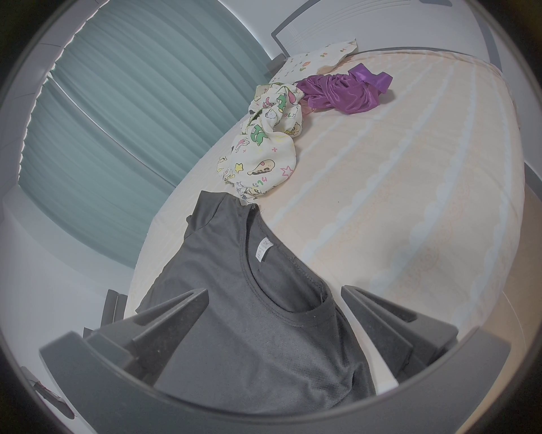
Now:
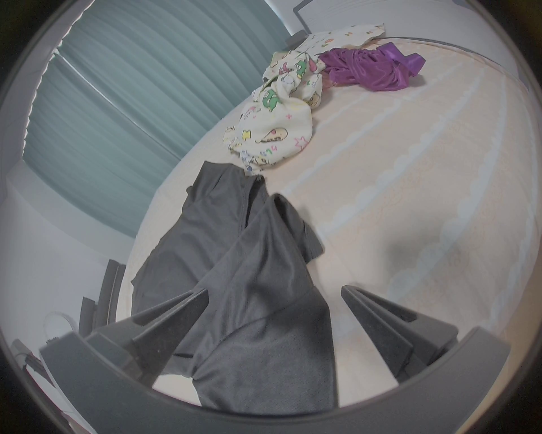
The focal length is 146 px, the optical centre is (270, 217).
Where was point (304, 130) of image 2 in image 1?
[288, 160]
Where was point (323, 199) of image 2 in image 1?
[309, 221]
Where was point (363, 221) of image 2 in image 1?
[343, 236]
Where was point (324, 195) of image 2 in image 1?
[309, 217]
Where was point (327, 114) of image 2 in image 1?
[308, 142]
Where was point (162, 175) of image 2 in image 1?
[158, 203]
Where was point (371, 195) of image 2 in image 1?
[349, 213]
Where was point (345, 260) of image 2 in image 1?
[331, 270]
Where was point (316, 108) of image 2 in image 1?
[298, 136]
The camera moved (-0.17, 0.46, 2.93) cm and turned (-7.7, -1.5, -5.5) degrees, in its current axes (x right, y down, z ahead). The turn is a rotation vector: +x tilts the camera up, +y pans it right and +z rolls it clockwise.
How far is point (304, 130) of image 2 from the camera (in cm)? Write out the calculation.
Same point in image 1: (288, 160)
Lens distortion: too large to triangulate
Depth ≈ 20.2 cm
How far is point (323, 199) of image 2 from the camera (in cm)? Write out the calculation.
Same point in image 1: (309, 221)
Lens distortion: small
With the camera's turn undone = (309, 221) rotated by (7.7, 1.5, 5.5) degrees = (314, 205)
Disparity in x = 314 − 323 = -9 px, too small to triangulate
Depth ≈ 14.8 cm
